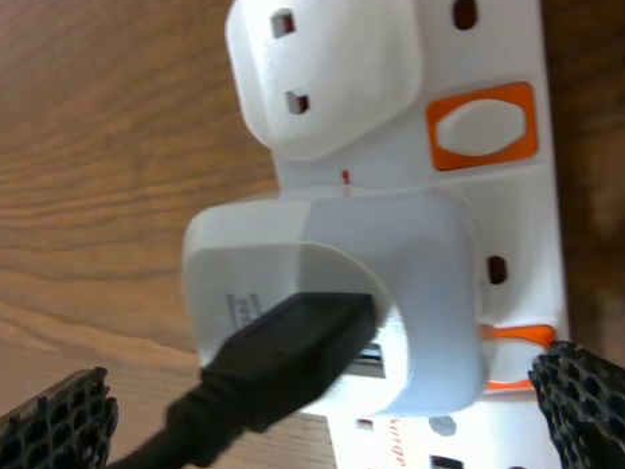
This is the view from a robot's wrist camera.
**Question:** Please determine how far apart pixel (383, 199) and pixel (477, 299) are. I need it in millimeters. Digits only.
**Answer:** 24

**Question:** Can you tell how far pixel (358, 93) is from the camera, in millimeters? Digits only.
**Answer:** 96

**Question:** how far away is pixel (214, 135) from the camera in this shot
I need it in millimeters. Digits only.
**Answer:** 155

**Question:** Give the depth of pixel (614, 117) relative to the camera. I need it in millimeters. Digits only.
**Answer:** 98

**Question:** Estimate how far from the lens pixel (313, 242) is. I need it in millimeters. Digits only.
**Answer:** 79

**Question:** Find the real distance, not the image one, between pixel (614, 117) and pixel (329, 304). I need it in millimeters. Digits only.
**Answer:** 80

